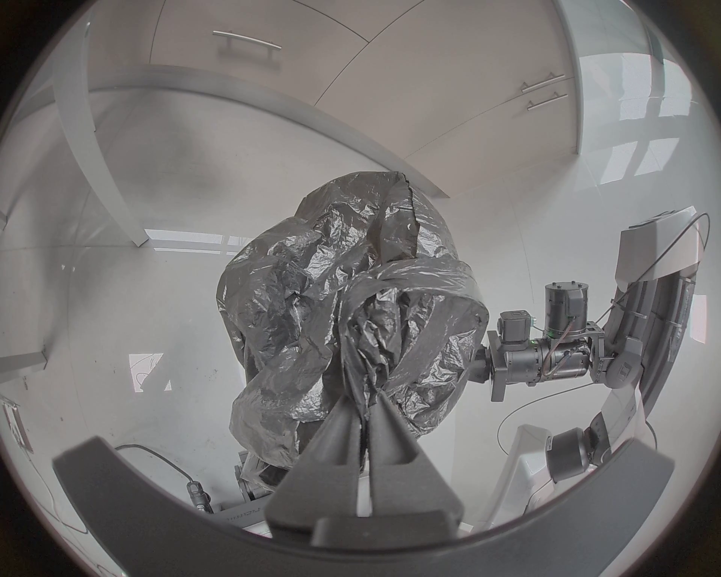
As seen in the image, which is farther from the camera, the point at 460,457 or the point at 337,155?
the point at 460,457

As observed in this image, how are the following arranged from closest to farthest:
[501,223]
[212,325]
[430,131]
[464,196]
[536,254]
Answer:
[212,325] → [430,131] → [536,254] → [501,223] → [464,196]

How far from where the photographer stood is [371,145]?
0.634 meters

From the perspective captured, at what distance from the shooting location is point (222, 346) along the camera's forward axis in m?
0.314

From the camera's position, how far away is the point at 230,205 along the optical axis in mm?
357

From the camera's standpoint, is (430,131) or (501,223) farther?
(501,223)

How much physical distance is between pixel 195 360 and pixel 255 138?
549 mm

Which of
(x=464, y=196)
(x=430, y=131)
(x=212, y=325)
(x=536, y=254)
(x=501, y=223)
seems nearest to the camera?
(x=212, y=325)

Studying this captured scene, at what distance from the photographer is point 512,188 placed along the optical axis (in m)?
0.667

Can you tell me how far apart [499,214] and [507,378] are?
2.717 ft

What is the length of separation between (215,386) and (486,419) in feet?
3.562

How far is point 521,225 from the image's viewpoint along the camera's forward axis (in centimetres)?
66.0

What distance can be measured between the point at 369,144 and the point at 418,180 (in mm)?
356

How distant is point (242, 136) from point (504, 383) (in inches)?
28.29

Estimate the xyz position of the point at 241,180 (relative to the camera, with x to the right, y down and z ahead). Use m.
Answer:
(-0.276, -0.255, 0.375)

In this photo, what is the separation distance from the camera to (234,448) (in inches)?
10.86

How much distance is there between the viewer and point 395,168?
776 millimetres

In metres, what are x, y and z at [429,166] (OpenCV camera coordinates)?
(0.281, -0.497, 0.682)

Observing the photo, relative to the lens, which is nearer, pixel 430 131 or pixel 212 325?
pixel 212 325

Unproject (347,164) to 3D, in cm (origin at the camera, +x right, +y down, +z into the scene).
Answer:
(-4.4, -44.0, 61.3)

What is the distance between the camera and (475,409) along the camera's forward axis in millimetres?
780

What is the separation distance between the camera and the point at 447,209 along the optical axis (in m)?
0.931

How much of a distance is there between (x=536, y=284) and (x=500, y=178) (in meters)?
0.505
